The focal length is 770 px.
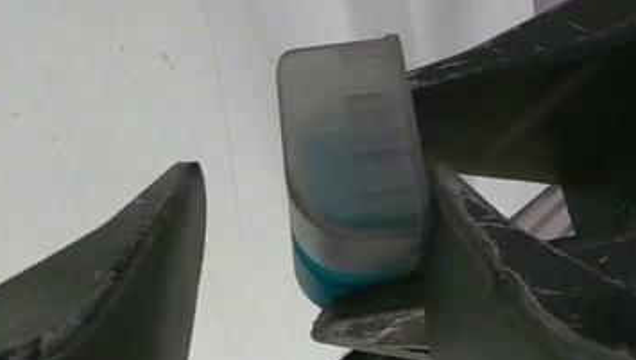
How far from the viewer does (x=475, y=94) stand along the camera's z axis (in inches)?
6.62

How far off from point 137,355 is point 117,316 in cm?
1.1

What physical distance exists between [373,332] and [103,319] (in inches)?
3.31

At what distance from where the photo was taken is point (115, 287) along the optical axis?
8.9 cm

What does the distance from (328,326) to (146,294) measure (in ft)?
0.201

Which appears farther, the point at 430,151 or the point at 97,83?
the point at 97,83

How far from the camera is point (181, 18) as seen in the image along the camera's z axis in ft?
1.124

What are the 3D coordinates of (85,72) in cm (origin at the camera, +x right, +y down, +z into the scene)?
(-9.2, -4.3, 30.1)

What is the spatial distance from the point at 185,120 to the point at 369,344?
0.662 feet

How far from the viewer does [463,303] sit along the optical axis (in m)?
0.103

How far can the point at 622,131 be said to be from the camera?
0.185 meters

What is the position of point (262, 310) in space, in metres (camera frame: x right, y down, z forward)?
(-0.028, 0.064, 0.392)

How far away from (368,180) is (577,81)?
63 mm

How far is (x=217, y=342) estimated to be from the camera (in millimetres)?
367

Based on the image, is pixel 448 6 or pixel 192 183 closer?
pixel 192 183

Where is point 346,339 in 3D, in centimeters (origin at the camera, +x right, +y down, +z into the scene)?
(0.6, 3.2, 16.3)

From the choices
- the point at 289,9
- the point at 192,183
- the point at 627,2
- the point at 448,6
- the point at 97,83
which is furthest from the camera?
the point at 448,6

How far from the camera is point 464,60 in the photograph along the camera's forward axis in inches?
6.56

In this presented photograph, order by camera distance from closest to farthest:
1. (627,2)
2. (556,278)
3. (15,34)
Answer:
1. (556,278)
2. (627,2)
3. (15,34)

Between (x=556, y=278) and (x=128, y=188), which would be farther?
(x=128, y=188)

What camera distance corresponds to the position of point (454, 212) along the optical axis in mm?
114

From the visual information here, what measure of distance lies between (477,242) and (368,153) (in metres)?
0.037

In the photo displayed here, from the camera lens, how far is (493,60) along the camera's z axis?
16.4cm
